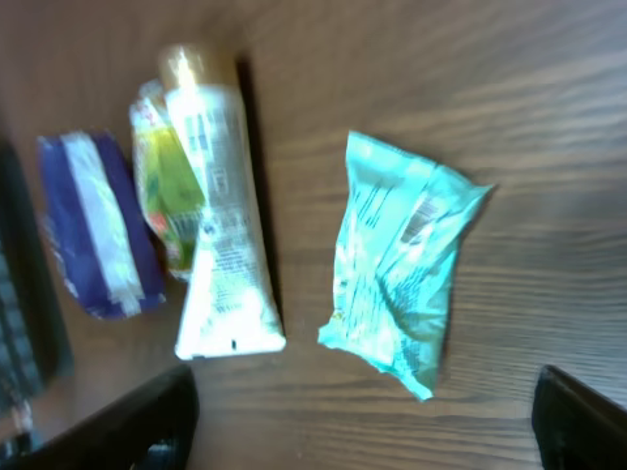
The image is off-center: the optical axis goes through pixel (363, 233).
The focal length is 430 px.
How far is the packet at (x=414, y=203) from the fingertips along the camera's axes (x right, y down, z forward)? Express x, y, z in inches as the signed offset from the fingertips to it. 1.0, -2.0, 4.5
